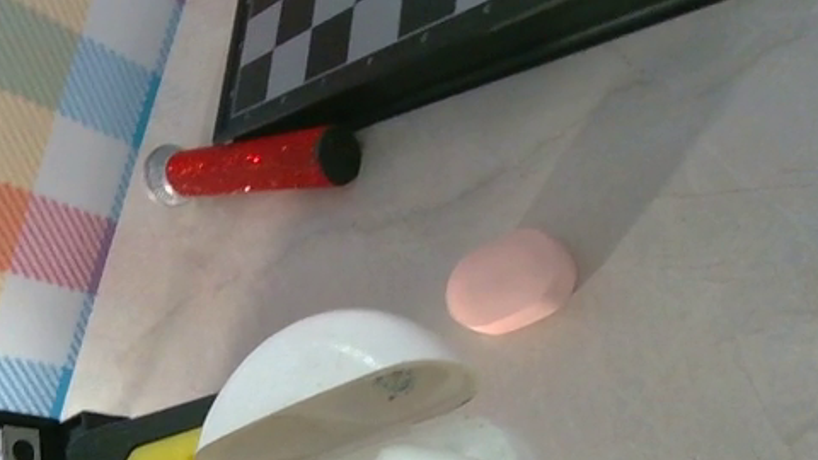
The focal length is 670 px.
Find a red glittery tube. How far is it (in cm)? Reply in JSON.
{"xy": [322, 157], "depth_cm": 41.3}
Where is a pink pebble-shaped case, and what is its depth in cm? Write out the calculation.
Pixel: (508, 285)
Edge pixels: (450, 313), (569, 254)
Size in pixels = √((569 - 450)² + (313 - 254)²) = 133 px
True size ≈ 6.0 cm
Distance from the camera = focal length × true size / size in pixels = 670 × 6.0 / 133 = 30.2 cm
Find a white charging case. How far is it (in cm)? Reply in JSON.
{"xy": [346, 384], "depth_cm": 9.2}
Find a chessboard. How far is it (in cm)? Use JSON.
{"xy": [375, 14], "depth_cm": 39.4}
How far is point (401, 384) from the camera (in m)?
0.094
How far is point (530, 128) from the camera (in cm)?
34.4
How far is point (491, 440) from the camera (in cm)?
9.4
